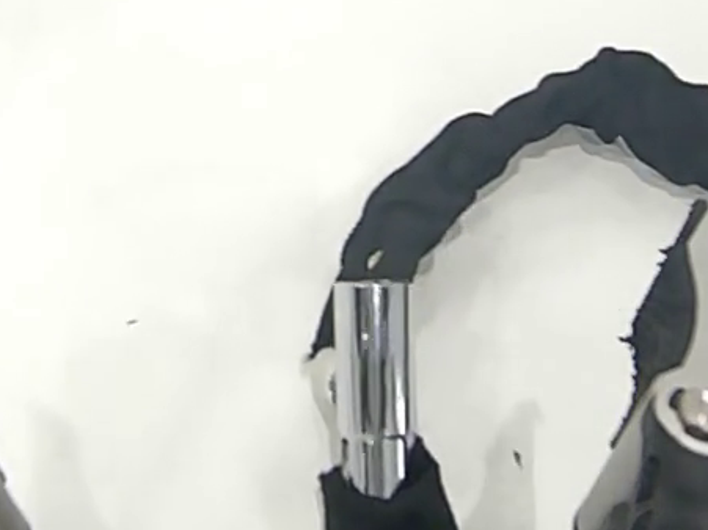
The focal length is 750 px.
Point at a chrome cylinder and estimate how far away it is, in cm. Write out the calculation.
Location: (374, 311)
Endpoints: (369, 280), (378, 496)
Size in the image = sqrt((378 - 369)**2 + (496 - 280)**2) = 216 px
Physical size ~ 4.8 cm
Depth = focal length * physical size / size in the image = 750 * 4.8 / 216 = 16.7 cm
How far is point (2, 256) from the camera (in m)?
0.23
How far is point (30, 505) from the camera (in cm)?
18.9
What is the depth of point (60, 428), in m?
0.20
